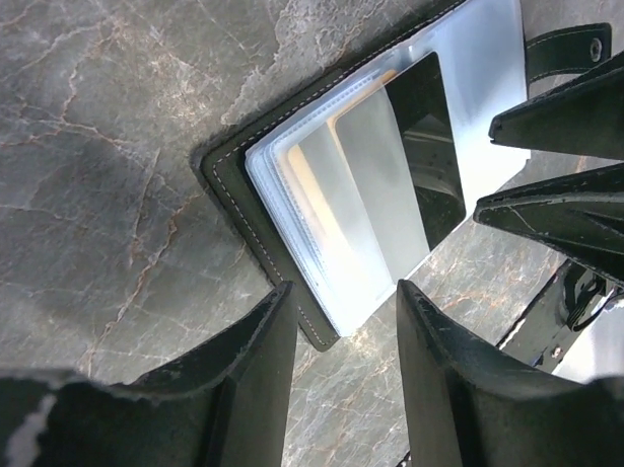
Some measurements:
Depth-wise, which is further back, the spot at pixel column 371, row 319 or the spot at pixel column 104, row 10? I think the spot at pixel column 371, row 319.
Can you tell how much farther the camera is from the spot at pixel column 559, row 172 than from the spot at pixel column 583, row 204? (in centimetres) Just about 13.4 centimeters.
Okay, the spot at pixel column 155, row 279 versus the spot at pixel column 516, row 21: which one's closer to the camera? That would be the spot at pixel column 155, row 279.
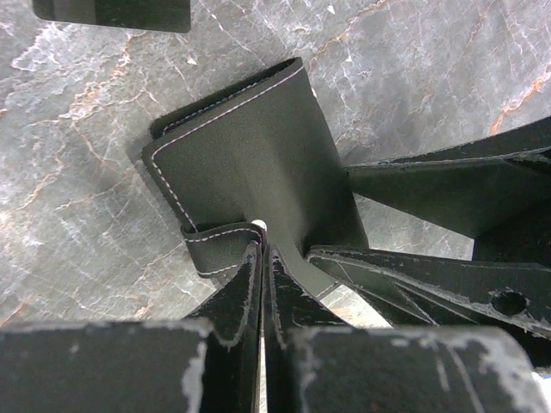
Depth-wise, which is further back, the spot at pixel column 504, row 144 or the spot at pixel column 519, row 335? I think the spot at pixel column 504, row 144.
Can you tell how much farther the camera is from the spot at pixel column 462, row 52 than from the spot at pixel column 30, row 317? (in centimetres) Just about 7.6 centimeters.
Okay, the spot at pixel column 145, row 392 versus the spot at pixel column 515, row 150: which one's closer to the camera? That would be the spot at pixel column 145, row 392.
